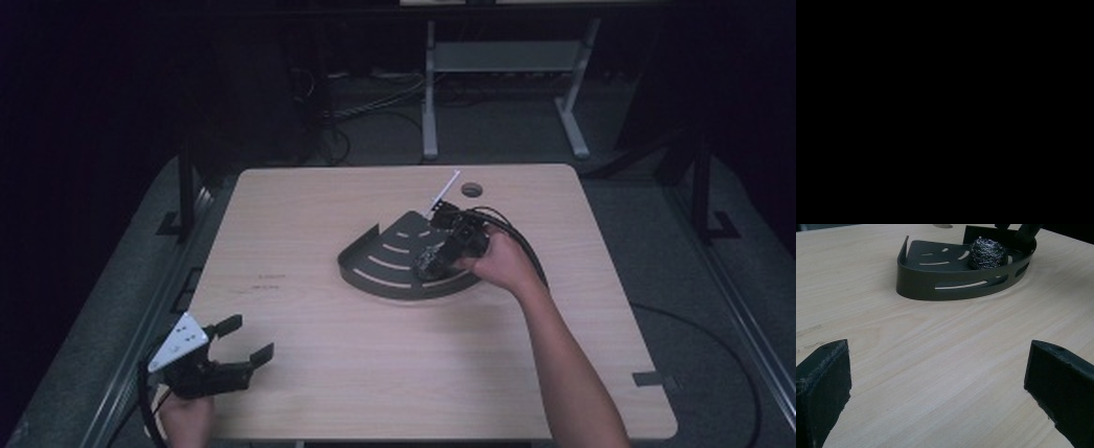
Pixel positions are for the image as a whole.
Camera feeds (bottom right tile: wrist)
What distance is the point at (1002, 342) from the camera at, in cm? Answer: 25.5 cm
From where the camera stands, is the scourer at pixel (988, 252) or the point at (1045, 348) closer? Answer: the point at (1045, 348)
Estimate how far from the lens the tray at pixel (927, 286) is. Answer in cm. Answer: 28.4 cm
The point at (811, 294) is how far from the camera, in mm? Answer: 271 mm
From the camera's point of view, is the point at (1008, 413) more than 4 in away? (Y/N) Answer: Y
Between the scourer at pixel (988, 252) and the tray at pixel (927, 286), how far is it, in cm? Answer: 14.2 cm
